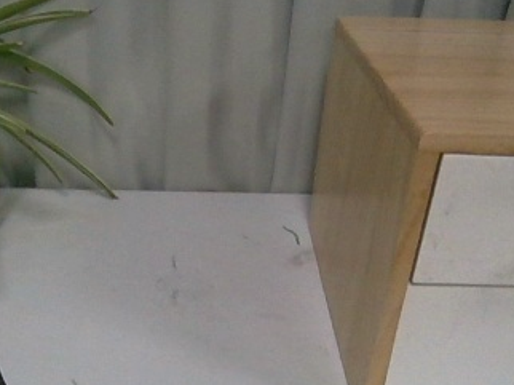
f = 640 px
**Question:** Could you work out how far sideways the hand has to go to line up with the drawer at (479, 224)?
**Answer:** 14.7 cm right

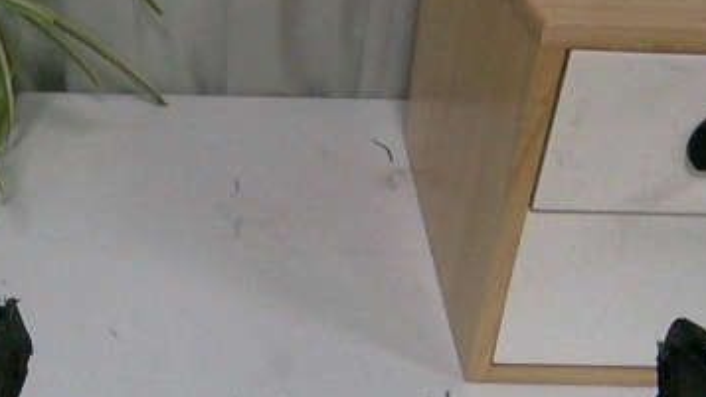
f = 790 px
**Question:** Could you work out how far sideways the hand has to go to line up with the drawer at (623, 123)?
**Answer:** 14.8 cm right

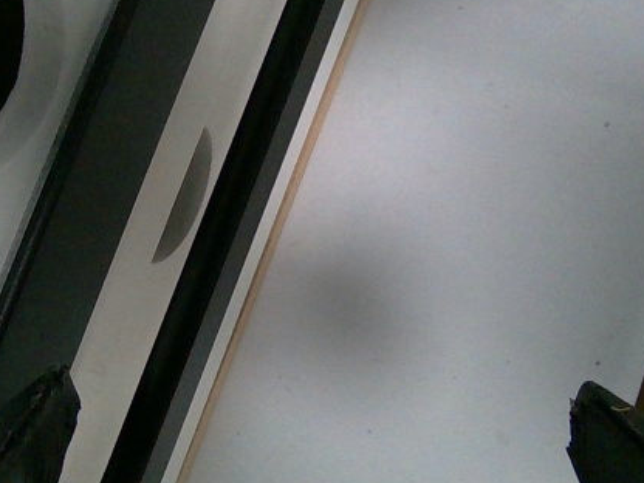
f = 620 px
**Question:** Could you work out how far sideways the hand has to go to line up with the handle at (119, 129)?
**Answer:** 3.5 cm left

